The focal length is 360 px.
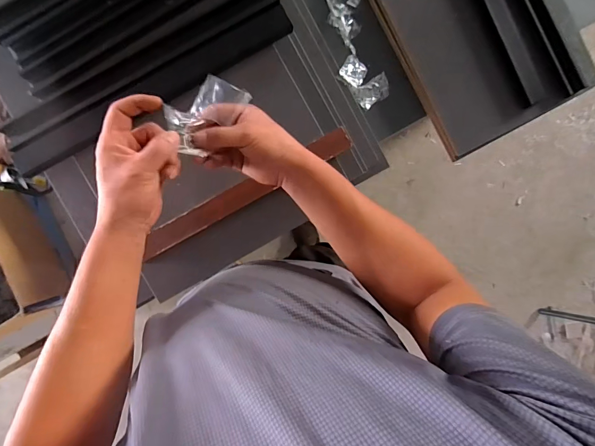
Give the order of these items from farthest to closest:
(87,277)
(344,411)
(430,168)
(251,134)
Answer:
(430,168) → (251,134) → (87,277) → (344,411)

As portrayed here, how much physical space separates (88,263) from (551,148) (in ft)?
5.490

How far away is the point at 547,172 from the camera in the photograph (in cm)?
145.8

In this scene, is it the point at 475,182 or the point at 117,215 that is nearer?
the point at 117,215

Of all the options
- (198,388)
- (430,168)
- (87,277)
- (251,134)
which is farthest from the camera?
(430,168)

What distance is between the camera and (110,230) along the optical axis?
369 millimetres

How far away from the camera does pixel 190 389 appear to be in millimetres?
297

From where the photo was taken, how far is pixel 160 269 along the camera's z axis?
54.9 cm

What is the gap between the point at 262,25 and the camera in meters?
0.532

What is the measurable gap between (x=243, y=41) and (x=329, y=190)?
28.4 centimetres

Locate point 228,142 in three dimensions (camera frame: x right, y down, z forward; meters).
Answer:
(-0.080, -0.093, 0.416)

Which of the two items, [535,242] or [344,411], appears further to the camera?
[535,242]

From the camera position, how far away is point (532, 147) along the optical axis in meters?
1.476

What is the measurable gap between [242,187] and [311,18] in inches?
14.18

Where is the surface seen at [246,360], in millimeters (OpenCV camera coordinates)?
(-43, 116, 303)

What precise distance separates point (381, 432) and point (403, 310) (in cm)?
21.1

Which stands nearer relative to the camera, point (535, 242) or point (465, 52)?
point (465, 52)

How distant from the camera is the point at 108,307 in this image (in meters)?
0.369

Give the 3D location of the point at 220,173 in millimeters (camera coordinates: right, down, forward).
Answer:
(-127, -82, 593)

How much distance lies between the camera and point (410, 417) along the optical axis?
222 millimetres

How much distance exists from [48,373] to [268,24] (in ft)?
1.687

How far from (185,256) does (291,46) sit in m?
0.373

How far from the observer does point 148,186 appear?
37.9cm
